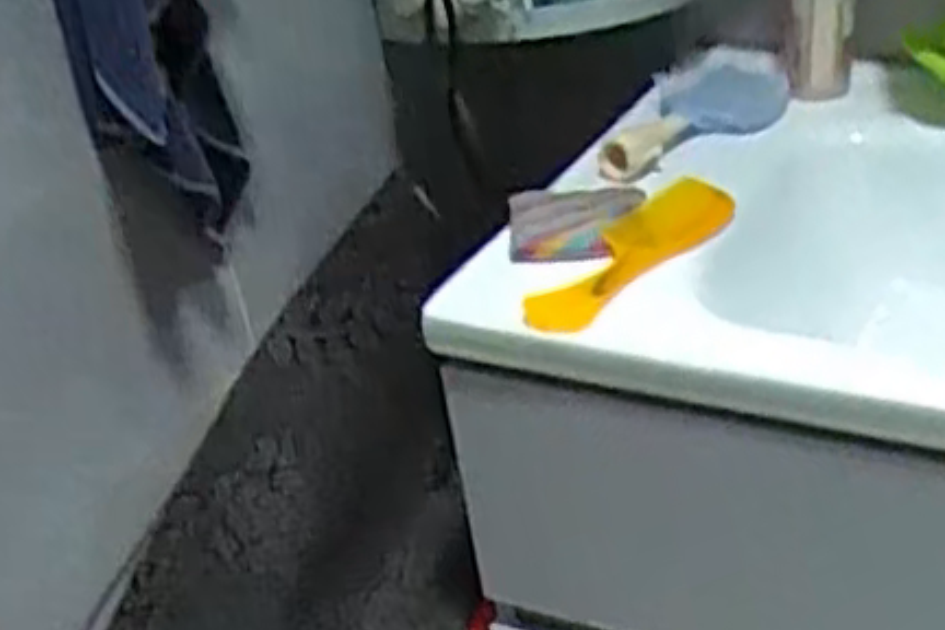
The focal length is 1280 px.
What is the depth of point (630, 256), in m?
0.801
